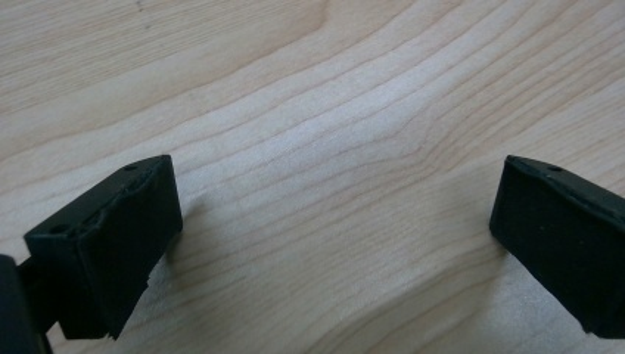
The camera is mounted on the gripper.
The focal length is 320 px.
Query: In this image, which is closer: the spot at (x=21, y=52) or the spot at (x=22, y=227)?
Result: the spot at (x=22, y=227)
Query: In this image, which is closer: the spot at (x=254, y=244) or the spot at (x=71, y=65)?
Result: the spot at (x=254, y=244)
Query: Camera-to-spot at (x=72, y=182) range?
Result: ~4.0 inches
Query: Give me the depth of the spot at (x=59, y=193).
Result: ~3.9 inches
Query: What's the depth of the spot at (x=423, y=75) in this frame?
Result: ~4.6 inches
